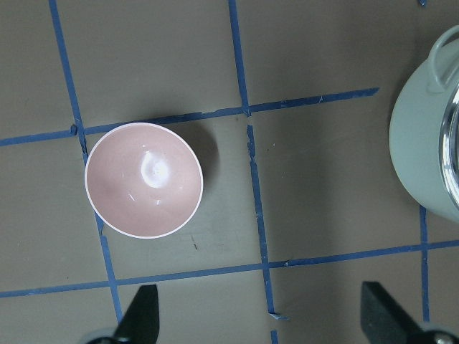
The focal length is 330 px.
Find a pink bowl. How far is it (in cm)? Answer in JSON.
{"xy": [144, 173], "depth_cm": 47.5}
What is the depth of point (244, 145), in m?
0.474
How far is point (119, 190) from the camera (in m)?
0.466
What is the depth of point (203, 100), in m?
0.463
